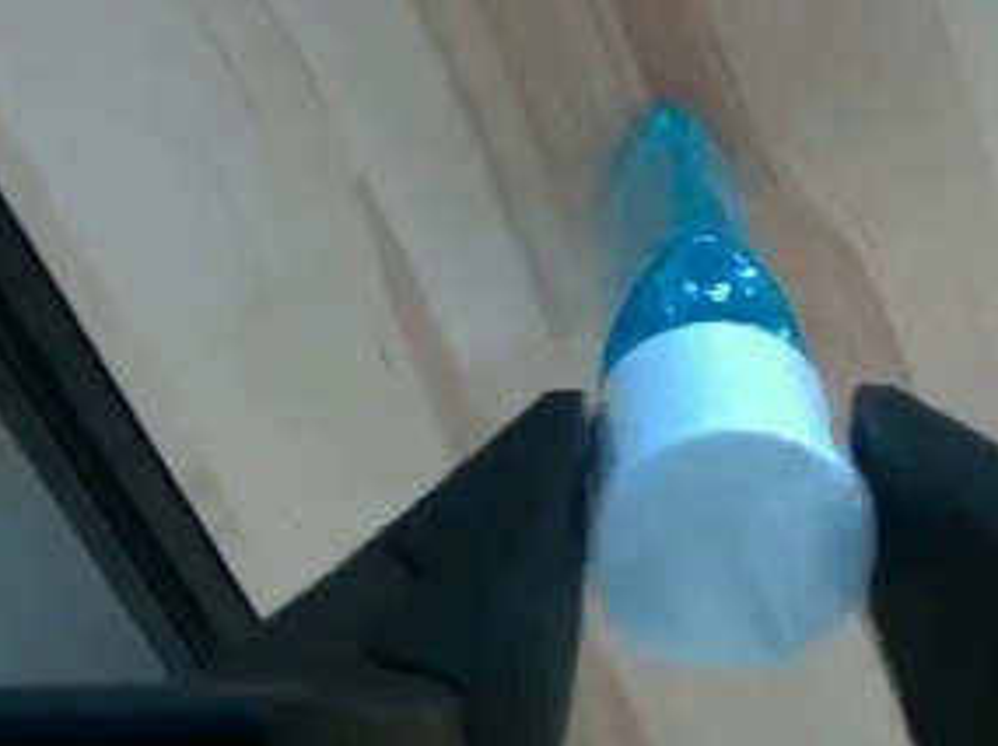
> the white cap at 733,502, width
2.0cm
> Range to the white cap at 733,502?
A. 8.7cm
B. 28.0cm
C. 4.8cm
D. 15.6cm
A.
